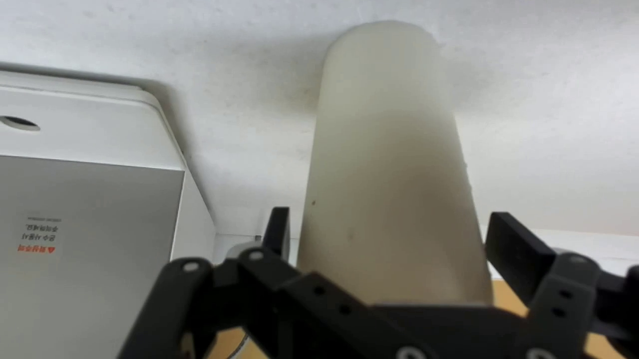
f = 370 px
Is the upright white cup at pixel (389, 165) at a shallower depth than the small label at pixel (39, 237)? yes
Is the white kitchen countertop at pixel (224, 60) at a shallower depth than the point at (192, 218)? yes
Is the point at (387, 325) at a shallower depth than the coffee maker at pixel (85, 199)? yes
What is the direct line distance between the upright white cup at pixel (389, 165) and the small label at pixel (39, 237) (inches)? Just about 10.2 in.
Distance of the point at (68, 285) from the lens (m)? Looks like 0.250 m.
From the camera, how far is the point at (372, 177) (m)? Approximately 0.136 m.
